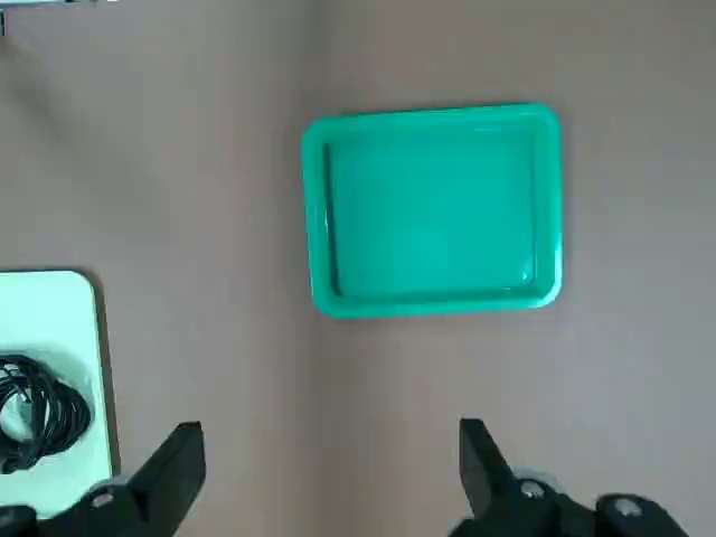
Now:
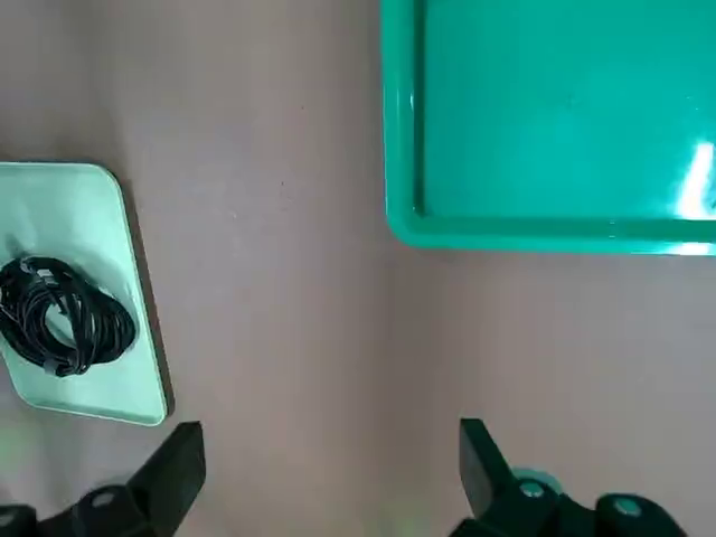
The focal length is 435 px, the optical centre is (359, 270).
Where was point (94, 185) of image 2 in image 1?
[68, 288]
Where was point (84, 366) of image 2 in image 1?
[34, 459]
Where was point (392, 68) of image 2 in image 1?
[311, 197]
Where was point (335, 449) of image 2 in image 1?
[279, 512]
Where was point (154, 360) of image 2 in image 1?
[107, 446]
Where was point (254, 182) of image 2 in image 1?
[209, 280]
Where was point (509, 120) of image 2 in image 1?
[392, 228]
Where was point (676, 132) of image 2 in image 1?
[494, 232]
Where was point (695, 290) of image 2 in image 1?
[529, 335]
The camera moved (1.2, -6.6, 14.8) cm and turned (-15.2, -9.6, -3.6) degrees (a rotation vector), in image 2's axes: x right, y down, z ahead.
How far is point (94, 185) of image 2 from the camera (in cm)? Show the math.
Same point in image 1: (68, 288)
Lens distortion: small
Without the rotation = (68, 288) rotated by (15.2, 9.6, 3.6) degrees = (160, 159)
Parallax in x = 160 - 94 = 66 px
Pixels from centre = 160 - 359 = -199 px
Depth = (focal length * move right - pixels from centre * move ahead) / parallax = (435 * 1.2 - (-199) * 14.8) / 66 = (522 - (-2945.2)) / 66 = 3467.2 / 66 = 52.5 cm
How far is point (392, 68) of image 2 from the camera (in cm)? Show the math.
Same point in image 1: (311, 197)
Lens distortion: small
Without the rotation = (311, 197) rotated by (15.2, 9.6, 3.6) degrees = (392, 69)
Parallax in y = 69 - 68 = 1 px, too small to triangulate
Depth by eye ≈ 37.9 cm
